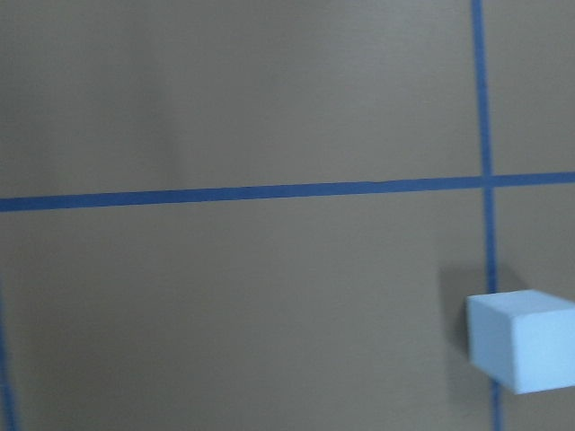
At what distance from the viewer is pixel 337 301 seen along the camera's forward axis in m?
0.345

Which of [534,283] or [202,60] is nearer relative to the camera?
[202,60]

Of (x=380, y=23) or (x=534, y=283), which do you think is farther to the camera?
(x=534, y=283)

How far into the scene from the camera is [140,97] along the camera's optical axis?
0.316 m

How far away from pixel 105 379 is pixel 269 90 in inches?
10.28

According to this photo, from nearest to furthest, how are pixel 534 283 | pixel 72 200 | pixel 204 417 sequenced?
pixel 72 200 < pixel 204 417 < pixel 534 283

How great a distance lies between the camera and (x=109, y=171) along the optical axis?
317 mm

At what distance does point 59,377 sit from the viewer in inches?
12.71

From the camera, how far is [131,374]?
1.080ft

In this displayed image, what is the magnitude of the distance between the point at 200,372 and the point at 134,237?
0.394ft

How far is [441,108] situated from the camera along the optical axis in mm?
345

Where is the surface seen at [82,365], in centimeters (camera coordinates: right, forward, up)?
(-16.0, 32.4, -11.6)

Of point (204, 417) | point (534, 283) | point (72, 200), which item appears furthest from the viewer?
point (534, 283)

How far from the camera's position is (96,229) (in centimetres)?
31.9

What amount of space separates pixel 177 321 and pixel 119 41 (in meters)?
0.218

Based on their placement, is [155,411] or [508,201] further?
[508,201]

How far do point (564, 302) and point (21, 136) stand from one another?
431 millimetres

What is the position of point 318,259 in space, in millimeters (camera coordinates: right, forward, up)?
(25, 341, -34)

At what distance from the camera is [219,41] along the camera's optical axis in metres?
0.320

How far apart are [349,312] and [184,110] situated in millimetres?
210

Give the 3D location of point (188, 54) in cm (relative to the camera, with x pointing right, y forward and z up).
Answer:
(-7.6, 31.8, 12.5)

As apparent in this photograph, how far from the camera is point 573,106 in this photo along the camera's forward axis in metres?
0.360

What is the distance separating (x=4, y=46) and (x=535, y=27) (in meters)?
0.421
